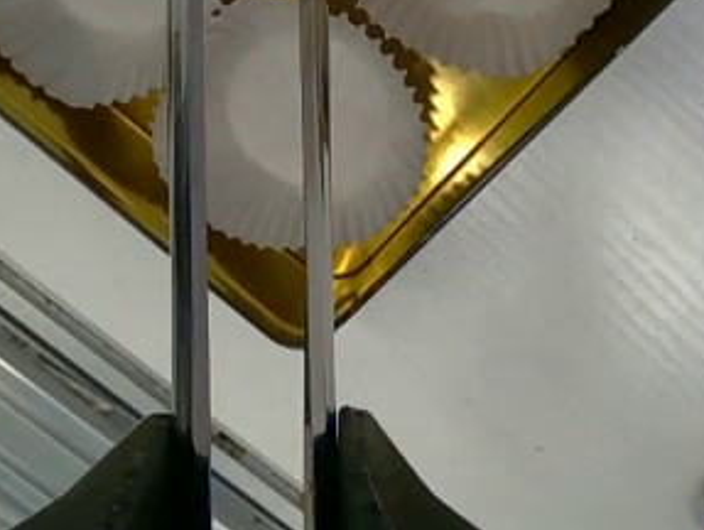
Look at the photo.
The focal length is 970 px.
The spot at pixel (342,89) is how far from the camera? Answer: About 27.5 cm
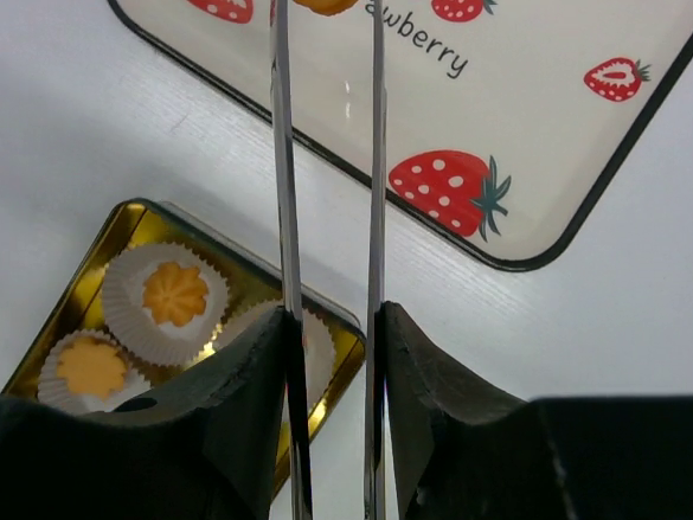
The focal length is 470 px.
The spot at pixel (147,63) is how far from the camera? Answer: About 30.6 cm
